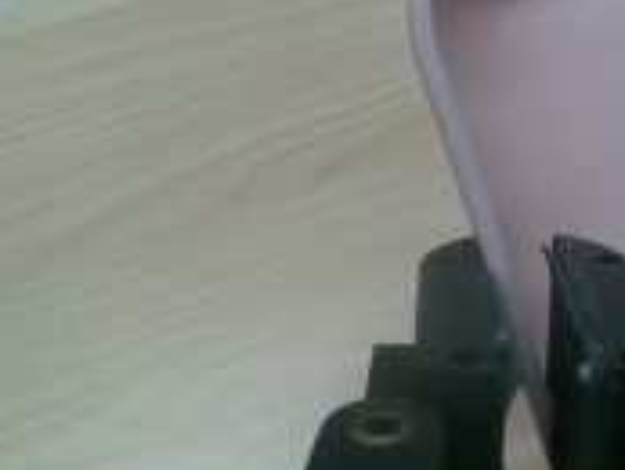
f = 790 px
From the camera, how far is pixel <279, 341>?
A: 13.0 centimetres
B: 6.5 centimetres
C: 53.3 centimetres
D: 26.4 centimetres
=> D
Which of pixel <131, 453> and pixel <348, 37> is at the front, depth-wise?
A: pixel <131, 453>
B: pixel <348, 37>
=> A
Based on this photo, what's the distance between pixel <23, 150> and pixel <124, 135>?
A: 3.6 centimetres
B: 1.5 centimetres
C: 2.3 centimetres
=> A
Guess how far pixel <139, 186> is from the lens.
A: 29.1 centimetres
B: 54.2 centimetres
=> A
i need the depth for pixel <23, 150>
A: 30.2 centimetres
B: 113.3 centimetres
C: 15.6 centimetres
D: 58.5 centimetres
=> A
Estimate the camera's range to pixel <99, 142>.
A: 29.9 centimetres
B: 19.8 centimetres
=> A
Report the depth value at pixel <124, 135>.
A: 108.7 centimetres
B: 29.9 centimetres
C: 207.4 centimetres
D: 57.0 centimetres
=> B
